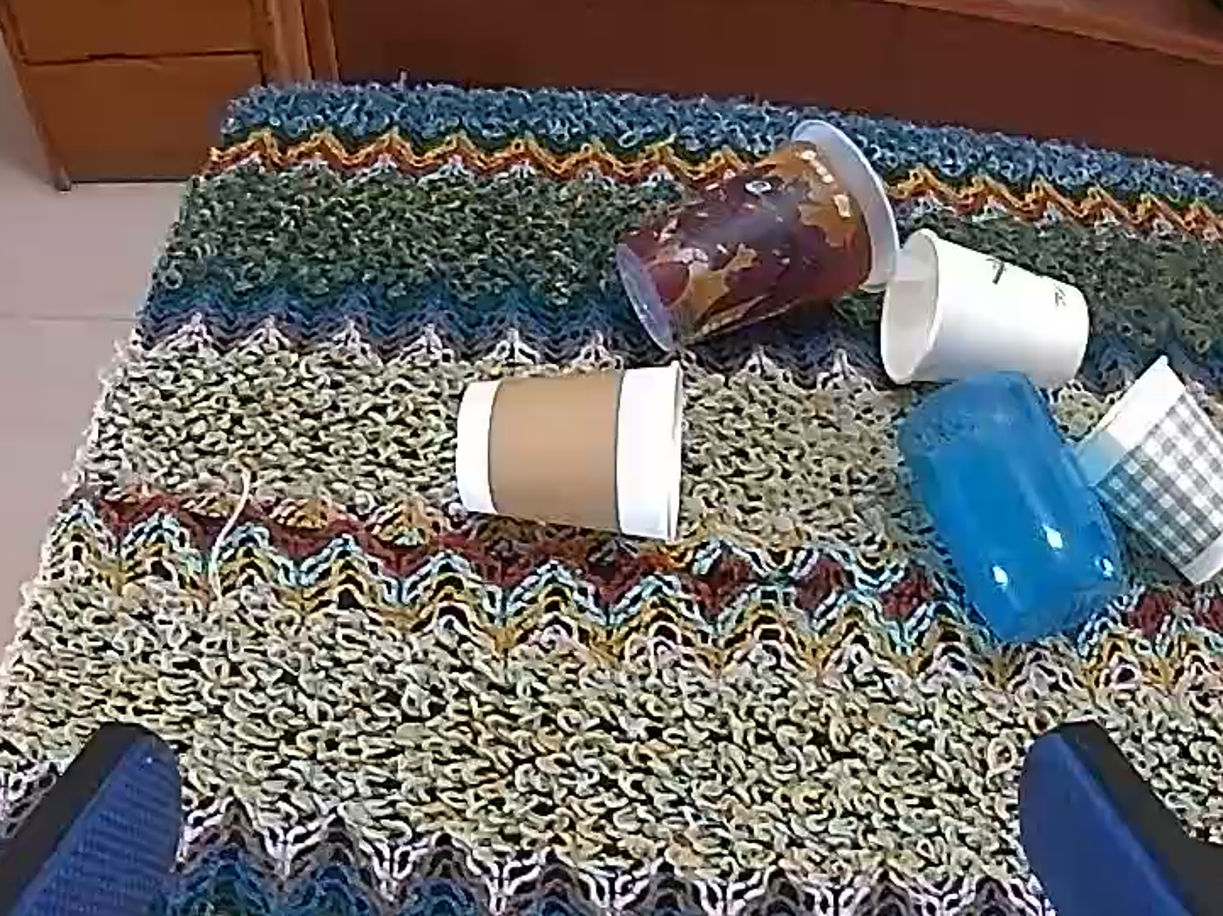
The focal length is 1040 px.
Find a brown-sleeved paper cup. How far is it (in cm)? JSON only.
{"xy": [571, 452], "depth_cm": 38.8}
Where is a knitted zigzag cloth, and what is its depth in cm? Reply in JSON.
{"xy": [586, 764], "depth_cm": 37.1}
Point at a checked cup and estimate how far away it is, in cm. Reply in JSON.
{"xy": [1178, 466], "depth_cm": 39.2}
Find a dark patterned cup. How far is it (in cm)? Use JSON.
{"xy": [756, 258], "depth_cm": 45.6}
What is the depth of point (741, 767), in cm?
37.1
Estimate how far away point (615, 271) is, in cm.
52.4
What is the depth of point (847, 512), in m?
0.441
